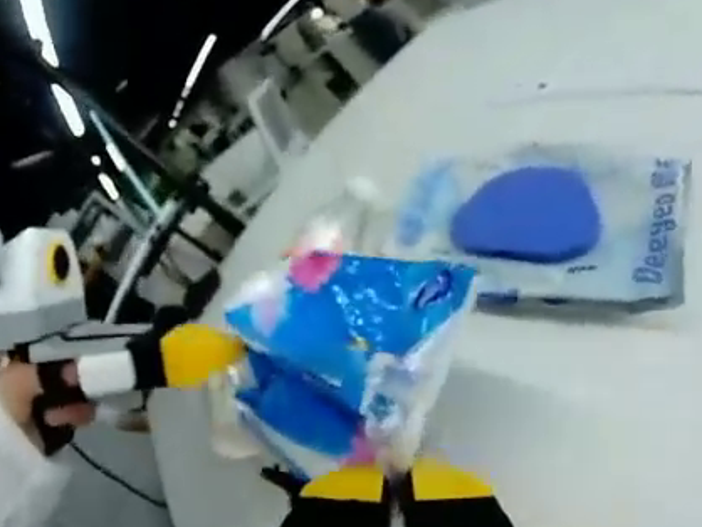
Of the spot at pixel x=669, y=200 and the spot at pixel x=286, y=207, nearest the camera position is the spot at pixel x=669, y=200.
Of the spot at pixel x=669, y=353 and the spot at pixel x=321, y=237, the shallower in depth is the spot at pixel x=669, y=353.
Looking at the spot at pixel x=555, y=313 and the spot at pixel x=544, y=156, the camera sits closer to the spot at pixel x=555, y=313.
